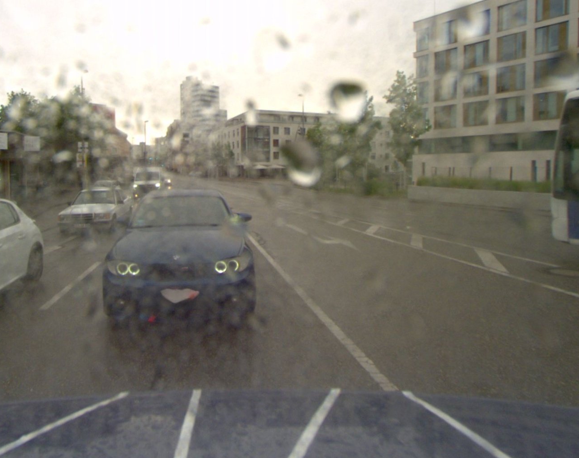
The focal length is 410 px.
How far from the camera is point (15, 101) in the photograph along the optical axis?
3750cm

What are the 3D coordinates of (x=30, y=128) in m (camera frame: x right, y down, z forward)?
(-26.54, -10.13, 36.54)

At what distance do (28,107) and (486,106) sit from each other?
50.8 meters

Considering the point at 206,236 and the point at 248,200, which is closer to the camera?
the point at 206,236

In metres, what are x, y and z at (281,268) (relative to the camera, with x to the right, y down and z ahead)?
(-0.25, 0.71, 7.86)

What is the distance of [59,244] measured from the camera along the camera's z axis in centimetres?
1044

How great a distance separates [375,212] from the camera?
61.2ft

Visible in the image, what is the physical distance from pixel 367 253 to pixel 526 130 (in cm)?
4513

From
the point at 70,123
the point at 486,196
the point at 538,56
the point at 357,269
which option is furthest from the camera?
the point at 538,56

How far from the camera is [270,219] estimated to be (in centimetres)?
1614

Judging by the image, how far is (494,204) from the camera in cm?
1948

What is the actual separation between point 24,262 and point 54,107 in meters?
42.4

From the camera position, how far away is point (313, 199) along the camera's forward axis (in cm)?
2691

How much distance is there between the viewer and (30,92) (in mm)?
36766

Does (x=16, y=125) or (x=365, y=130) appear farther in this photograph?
(x=16, y=125)

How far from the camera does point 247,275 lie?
4687 mm

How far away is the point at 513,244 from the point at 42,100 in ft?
160

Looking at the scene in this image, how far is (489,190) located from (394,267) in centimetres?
1373

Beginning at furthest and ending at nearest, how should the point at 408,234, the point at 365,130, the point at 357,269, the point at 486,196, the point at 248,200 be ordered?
1. the point at 365,130
2. the point at 248,200
3. the point at 486,196
4. the point at 408,234
5. the point at 357,269

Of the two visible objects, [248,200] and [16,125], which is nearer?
[248,200]

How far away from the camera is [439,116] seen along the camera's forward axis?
5333 cm

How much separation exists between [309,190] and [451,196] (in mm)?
18043

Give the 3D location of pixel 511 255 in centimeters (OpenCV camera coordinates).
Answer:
(424, 46, 954)
